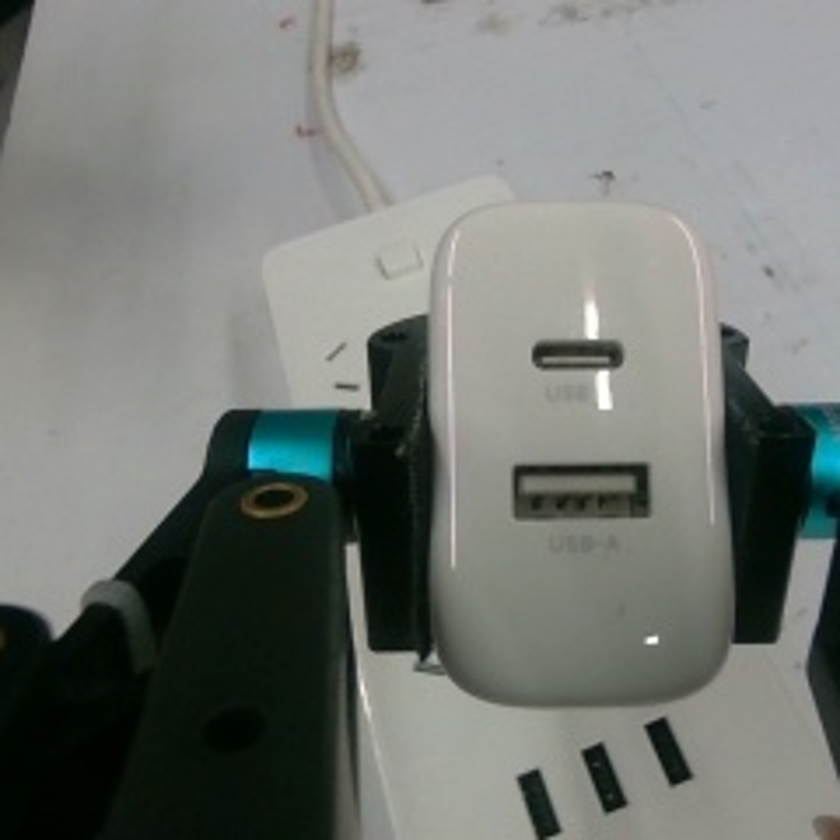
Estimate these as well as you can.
<question>If the robot turns its camera a little to the right, does the charger move toward the middle of the view?
[A] no
[B] yes</question>
<answer>[B]</answer>
<question>To bring the camera into contact with one of the white power strip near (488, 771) or the charger, which needs more travel?
[A] the white power strip
[B] the charger</question>
<answer>[A]</answer>
<question>Reading the photo row by row from the top, which of the charger or the white power strip would you reach first?
[A] the white power strip
[B] the charger</question>
<answer>[B]</answer>
